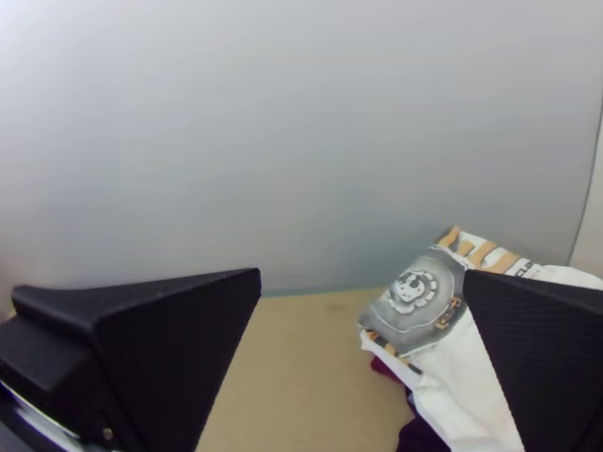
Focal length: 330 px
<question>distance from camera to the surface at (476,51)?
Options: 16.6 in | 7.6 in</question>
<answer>16.6 in</answer>
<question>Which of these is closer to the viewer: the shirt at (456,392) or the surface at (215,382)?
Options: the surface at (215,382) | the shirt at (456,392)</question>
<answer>the surface at (215,382)</answer>
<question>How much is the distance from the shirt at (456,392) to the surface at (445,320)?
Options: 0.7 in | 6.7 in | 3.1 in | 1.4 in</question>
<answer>3.1 in</answer>
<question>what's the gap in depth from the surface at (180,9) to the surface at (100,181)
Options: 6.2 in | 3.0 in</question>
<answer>6.2 in</answer>
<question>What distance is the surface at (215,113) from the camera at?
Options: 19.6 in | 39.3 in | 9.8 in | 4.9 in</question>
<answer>19.6 in</answer>
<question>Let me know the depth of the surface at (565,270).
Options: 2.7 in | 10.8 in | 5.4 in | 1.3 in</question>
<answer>10.8 in</answer>
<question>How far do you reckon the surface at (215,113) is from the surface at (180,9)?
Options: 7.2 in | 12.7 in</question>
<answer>7.2 in</answer>
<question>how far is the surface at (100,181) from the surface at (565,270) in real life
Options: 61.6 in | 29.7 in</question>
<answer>29.7 in</answer>
